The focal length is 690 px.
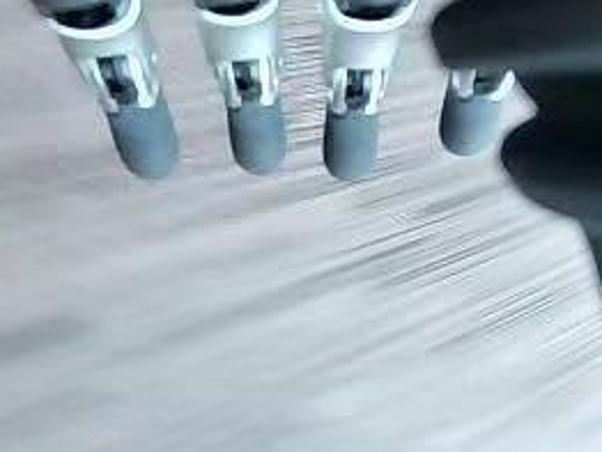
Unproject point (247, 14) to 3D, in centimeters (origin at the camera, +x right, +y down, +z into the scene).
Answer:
(-1.1, -4.2, 13.8)

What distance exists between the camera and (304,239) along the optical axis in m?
0.767

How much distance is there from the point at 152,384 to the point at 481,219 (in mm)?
492

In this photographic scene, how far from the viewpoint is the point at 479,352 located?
3.028 ft

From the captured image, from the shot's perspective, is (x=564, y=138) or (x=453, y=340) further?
(x=453, y=340)

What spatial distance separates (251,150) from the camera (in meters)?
0.184

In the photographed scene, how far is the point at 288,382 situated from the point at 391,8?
2.171ft

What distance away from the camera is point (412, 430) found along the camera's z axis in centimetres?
85.7

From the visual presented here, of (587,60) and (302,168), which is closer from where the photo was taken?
(587,60)

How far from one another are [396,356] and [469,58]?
0.798 m

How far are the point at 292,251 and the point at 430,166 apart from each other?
0.765ft

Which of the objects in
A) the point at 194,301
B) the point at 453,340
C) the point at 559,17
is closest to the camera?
the point at 559,17

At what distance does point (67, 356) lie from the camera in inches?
24.48

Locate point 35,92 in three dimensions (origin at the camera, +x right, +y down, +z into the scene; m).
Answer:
(-0.231, -0.115, 0.602)

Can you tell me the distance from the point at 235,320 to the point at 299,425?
151mm

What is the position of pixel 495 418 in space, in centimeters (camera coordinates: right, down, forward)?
(26.4, 26.3, 94.0)

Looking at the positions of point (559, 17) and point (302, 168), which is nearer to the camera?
point (559, 17)

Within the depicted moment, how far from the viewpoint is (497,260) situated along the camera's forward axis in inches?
37.27

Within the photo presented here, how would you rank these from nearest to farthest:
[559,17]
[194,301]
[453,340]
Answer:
[559,17] → [194,301] → [453,340]

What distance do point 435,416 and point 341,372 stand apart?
0.546ft

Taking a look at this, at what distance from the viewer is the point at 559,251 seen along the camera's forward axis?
3.381 feet

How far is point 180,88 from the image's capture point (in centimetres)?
67.8

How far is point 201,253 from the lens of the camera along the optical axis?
0.694 meters
